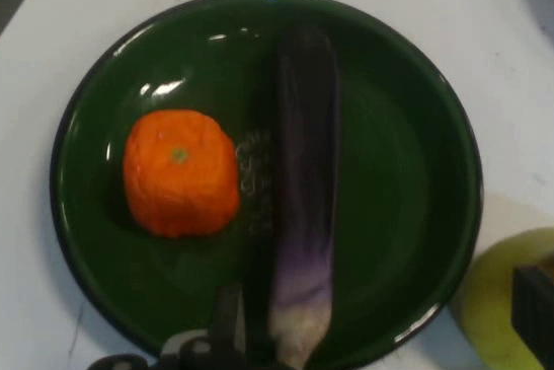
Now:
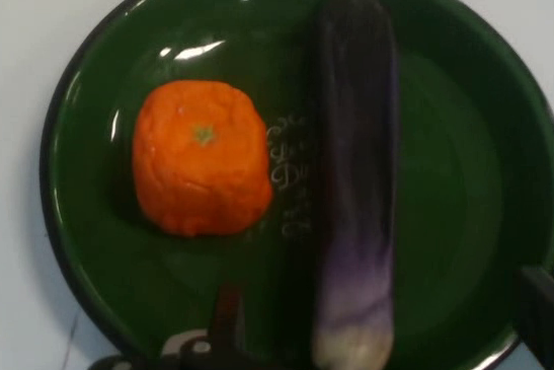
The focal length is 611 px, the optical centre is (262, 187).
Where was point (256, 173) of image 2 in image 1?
[223, 185]
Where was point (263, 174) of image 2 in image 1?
[231, 185]
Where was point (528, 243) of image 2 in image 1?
[447, 235]
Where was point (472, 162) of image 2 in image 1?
[408, 169]
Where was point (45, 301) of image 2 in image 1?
[57, 292]
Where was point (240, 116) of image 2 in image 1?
[208, 139]
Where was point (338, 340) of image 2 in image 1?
[287, 315]
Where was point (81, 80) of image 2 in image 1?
[81, 112]
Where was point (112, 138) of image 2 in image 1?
[108, 158]
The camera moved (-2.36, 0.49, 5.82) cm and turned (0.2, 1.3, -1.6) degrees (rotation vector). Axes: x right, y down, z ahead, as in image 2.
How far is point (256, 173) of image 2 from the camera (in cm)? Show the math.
Same point in image 1: (223, 185)
Lens distortion: small
Corrected for the turn = (223, 185) rotated by (-0.2, -1.3, 1.6) degrees = (209, 186)
Disparity in x = 209 - 256 = -47 px
Pixels from centre = 209 - 262 = -53 px
Depth = (focal length * move right - pixels from centre * move ahead) / disparity = (611 * (-2.36) - (-53) * 5.82) / (-47) = (-1441.96 - (-308.46)) / (-47) = -1133.5 / (-47) = 24.1 cm
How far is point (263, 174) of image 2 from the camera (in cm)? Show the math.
Same point in image 1: (231, 185)
Lens distortion: small
Corrected for the turn = (231, 185) rotated by (-0.2, -1.3, 1.6) degrees = (217, 186)
Disparity in x = 217 - 263 = -46 px
Pixels from centre = 217 - 262 = -45 px
Depth = (focal length * move right - pixels from centre * move ahead) / disparity = (611 * (-2.36) - (-45) * 5.82) / (-46) = (-1441.96 - (-261.9)) / (-46) = -1180.06 / (-46) = 25.7 cm
